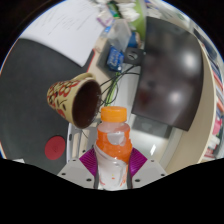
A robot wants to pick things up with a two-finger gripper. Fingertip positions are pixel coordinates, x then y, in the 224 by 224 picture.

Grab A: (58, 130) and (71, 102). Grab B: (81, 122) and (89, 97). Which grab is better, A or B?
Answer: A

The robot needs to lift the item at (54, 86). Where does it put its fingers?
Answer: [[54, 113], [83, 73]]

